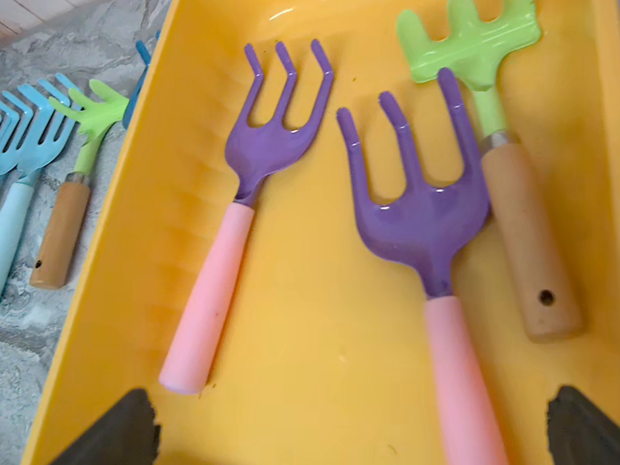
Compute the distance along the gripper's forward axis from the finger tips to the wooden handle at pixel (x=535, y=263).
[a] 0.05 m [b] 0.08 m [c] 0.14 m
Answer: [b]
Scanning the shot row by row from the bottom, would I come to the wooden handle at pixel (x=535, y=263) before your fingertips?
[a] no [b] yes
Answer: [a]
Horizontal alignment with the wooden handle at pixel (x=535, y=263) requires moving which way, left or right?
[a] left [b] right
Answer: [b]
